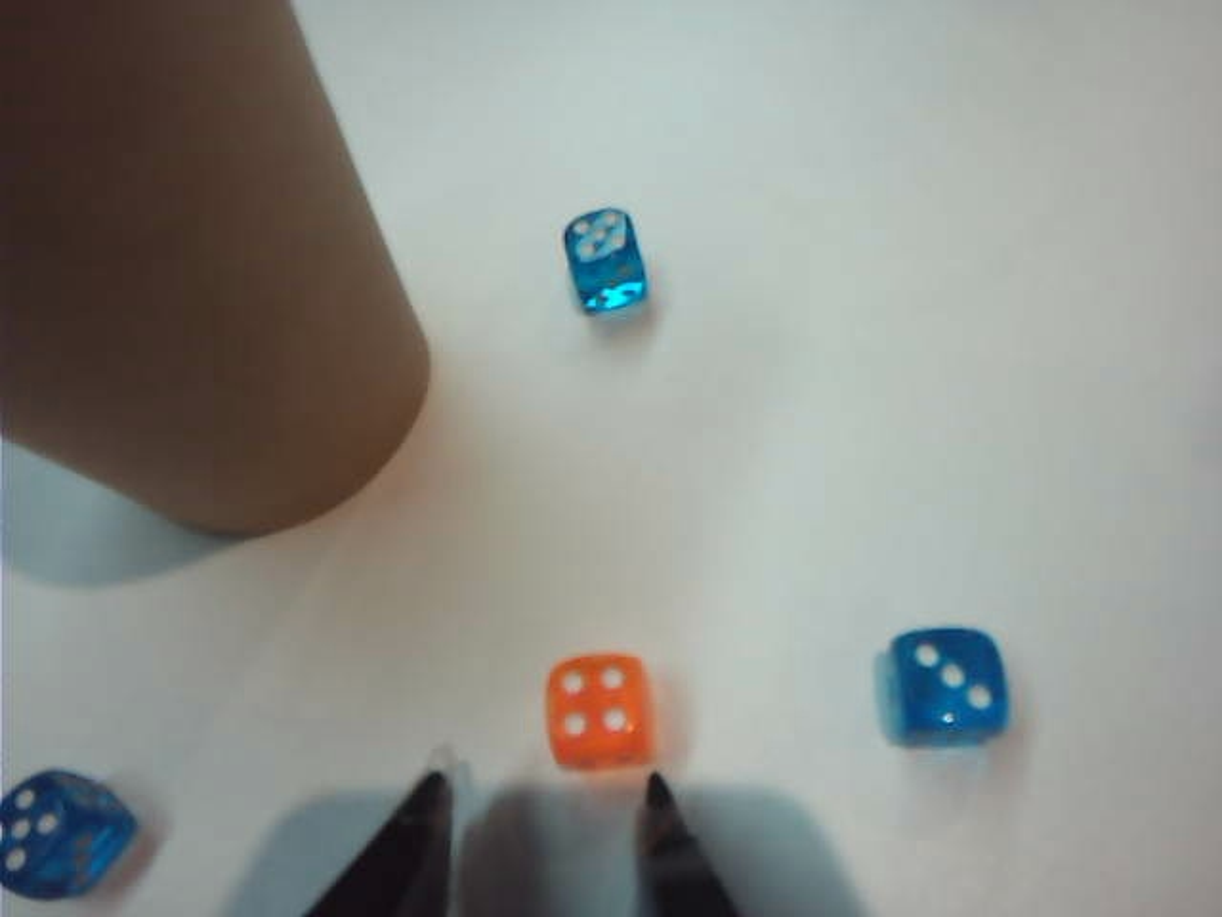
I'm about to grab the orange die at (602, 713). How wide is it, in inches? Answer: 0.5 in, roughly.
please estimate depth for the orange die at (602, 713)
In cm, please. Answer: The orange die at (602, 713) sits about 10.2 cm away.
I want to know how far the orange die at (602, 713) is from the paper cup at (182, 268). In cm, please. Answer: Close to 6.6 cm.
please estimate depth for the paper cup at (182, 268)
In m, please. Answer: 0.088 m or so.
